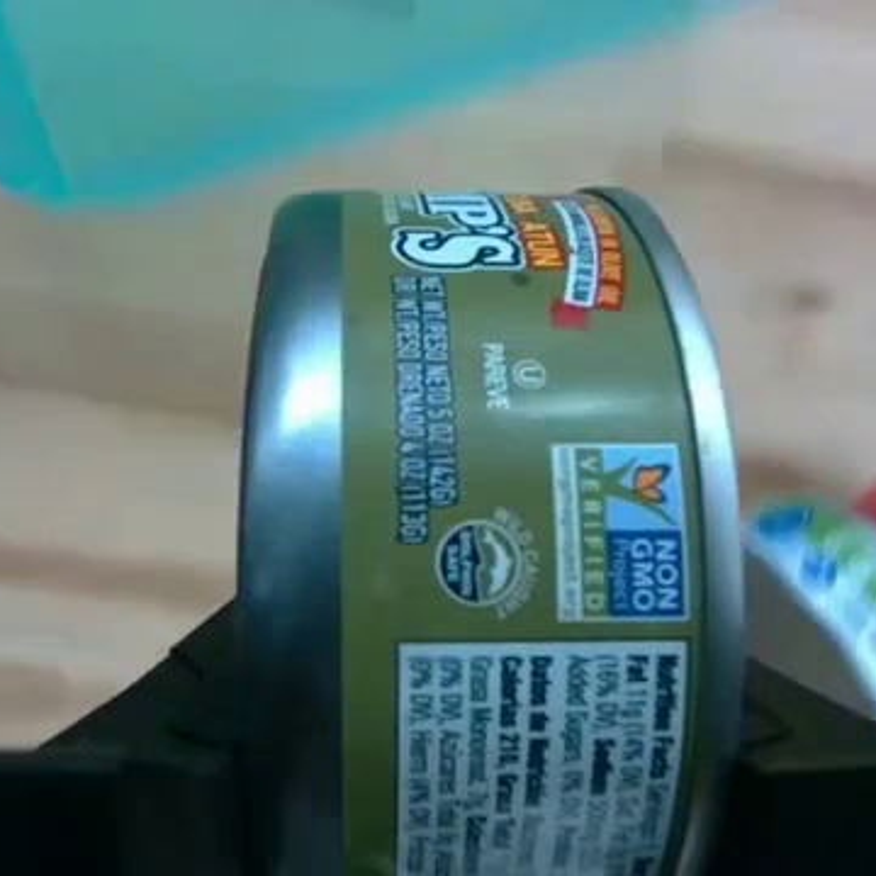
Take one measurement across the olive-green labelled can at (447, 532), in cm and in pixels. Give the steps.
Actual size ~ 3.7 cm
Edges: (242, 532), (736, 532)
Size in pixels = 736 - 242 = 494 px
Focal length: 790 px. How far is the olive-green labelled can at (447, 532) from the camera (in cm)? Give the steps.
Depth = focal length * actual size / size in pixels = 790 * 3.7 / 494 = 5.9 cm
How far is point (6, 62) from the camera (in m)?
0.251
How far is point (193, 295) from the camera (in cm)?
26.9
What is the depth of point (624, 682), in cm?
5.7
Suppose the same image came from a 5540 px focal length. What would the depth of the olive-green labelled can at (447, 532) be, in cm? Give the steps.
Depth = focal length * actual size / size in pixels = 5540 * 3.7 / 494 = 41.5 cm
